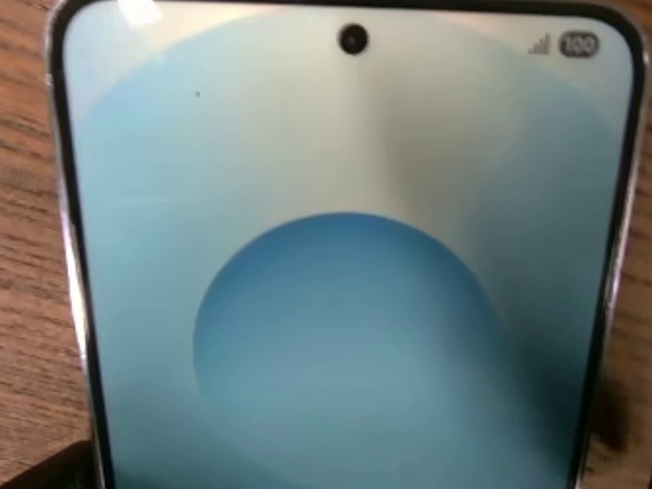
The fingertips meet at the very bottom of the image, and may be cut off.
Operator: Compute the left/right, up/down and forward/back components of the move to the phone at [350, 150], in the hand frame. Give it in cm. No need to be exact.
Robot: Left by 0 cm / up by 5 cm / forward by 0 cm
